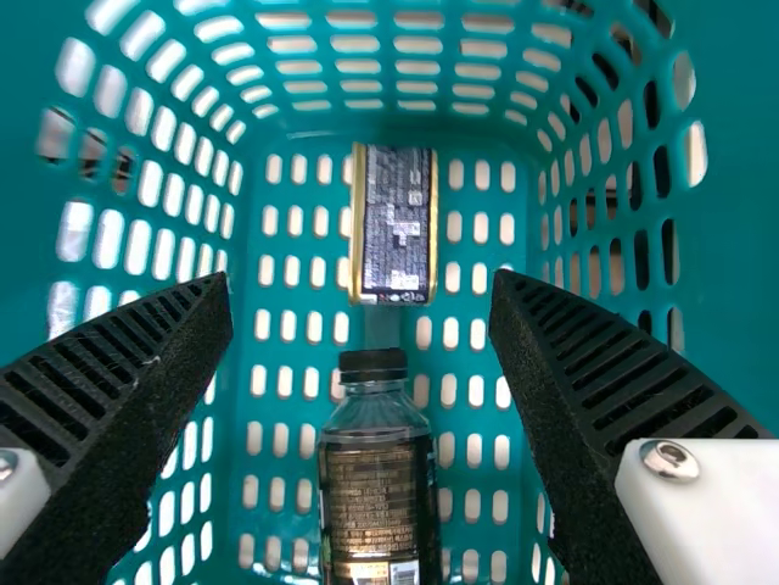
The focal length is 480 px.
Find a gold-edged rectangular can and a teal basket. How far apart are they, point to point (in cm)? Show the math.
Gold-edged rectangular can: pixel (393, 246), depth ~ 26.6 cm
Teal basket: pixel (179, 133), depth ~ 26.0 cm
Gap in the image plane ~ 13.3 cm
Depth gap = 26.6 - 26.0 = 0.6 cm
Straight-line distance = sqrt(gap in the image plane**2 + depth gap**2) = sqrt(13.3**2 + 0.6**2) = 13.3 cm
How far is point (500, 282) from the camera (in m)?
0.125
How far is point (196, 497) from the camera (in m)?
0.285
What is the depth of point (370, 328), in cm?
32.7
